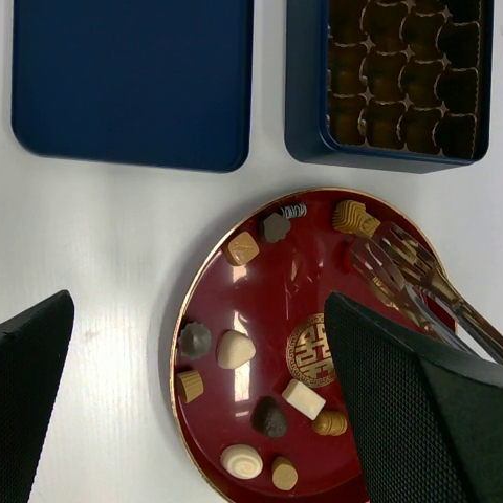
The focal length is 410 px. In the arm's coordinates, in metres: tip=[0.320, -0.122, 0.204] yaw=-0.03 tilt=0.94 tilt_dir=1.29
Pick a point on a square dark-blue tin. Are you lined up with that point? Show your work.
Square dark-blue tin: at (389, 75)
Spot straight below the gripper: (122, 280)
Gap right in the image: about 0.243 m
Gap up in the image: about 0.191 m
Image right, in the arm's axes = (cos(yaw), sin(yaw)) = (cos(-0.03), sin(-0.03)) = (1.000, -0.030)
Image up, in the arm's axes = (-sin(yaw), cos(yaw)) = (0.030, 1.000)
Move = gap right * image right + gap up * image up = 0.243 * (1.000, -0.030) + 0.191 * (0.030, 1.000) = (0.249, 0.184) m
Goal = tip + move = (0.320, -0.122) + (0.249, 0.184) = (0.569, 0.062) m
Distance to move = sqrt(0.249^2 + 0.184^2) = 0.310 m
Lined up (within 0.02 m)? 0.310 >= 0.02, so no
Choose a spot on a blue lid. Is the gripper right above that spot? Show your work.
Blue lid: at (124, 81)
Spot straight below the gripper: (122, 280)
Gap right in the image: about -0.001 m
Gap up in the image: about 0.159 m
Image right, in the arm's axes = (cos(yaw), sin(yaw)) = (cos(-0.03), sin(-0.03)) = (1.000, -0.030)
Image up, in the arm's axes = (-sin(yaw), cos(yaw)) = (0.030, 1.000)
Move = gap right * image right + gap up * image up = -0.001 * (1.000, -0.030) + 0.159 * (0.030, 1.000) = (0.004, 0.159) m
Goal = tip + move = (0.320, -0.122) + (0.004, 0.159) = (0.324, 0.037) m
Distance to move = sqrt(0.004^2 + 0.159^2) = 0.159 m
Lined up (within 0.02 m)? 0.159 >= 0.02, so no
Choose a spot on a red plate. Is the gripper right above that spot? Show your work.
Red plate: at (270, 299)
Spot straight below the gripper: (122, 280)
Gap right in the image: about 0.132 m
Gap up in the image: about -0.018 m
Image right, in the arm's axes = (cos(yaw), sin(yaw)) = (cos(-0.03), sin(-0.03)) = (1.000, -0.030)
Image up, in the arm's axes = (-sin(yaw), cos(yaw)) = (0.030, 1.000)
Move = gap right * image right + gap up * image up = 0.132 * (1.000, -0.030) + (-0.018) * (0.030, 1.000) = (0.131, -0.022) m
Goal = tip + move = (0.320, -0.122) + (0.131, -0.022) = (0.451, -0.144) m
Distance to move = sqrt(0.131^2 + (-0.022)^2) = 0.133 m
Lined up (within 0.02 m)? 0.133 >= 0.02, so no
